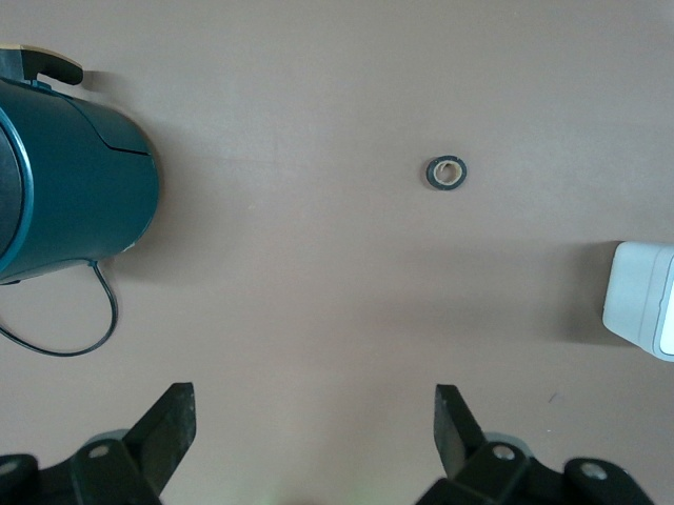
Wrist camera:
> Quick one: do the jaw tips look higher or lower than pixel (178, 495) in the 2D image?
The jaw tips are higher in the 2D image.
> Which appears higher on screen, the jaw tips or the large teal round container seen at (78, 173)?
In the photo, the large teal round container seen at (78, 173) appears higher than the jaw tips.
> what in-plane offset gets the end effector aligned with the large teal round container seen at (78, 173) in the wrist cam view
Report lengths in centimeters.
Adjust 27 centimetres left and 13 centimetres up.
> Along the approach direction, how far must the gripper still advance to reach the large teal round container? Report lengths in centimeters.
28 centimetres from the fingertips.
